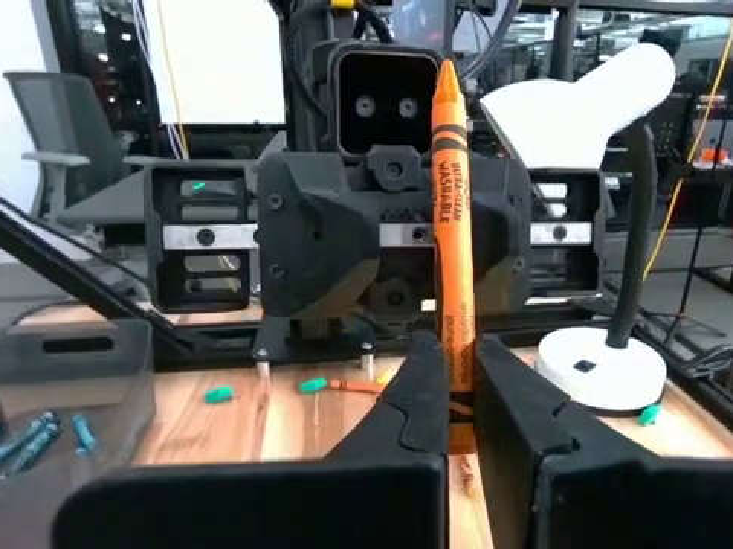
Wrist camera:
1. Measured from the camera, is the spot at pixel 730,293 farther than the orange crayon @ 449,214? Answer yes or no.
yes
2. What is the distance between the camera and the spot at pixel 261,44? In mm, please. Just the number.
2649
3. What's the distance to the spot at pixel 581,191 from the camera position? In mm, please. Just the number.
205
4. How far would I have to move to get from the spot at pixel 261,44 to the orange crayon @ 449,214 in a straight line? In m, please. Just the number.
2.860
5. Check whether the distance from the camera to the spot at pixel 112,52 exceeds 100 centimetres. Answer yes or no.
yes
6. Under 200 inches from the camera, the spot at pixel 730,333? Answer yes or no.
yes
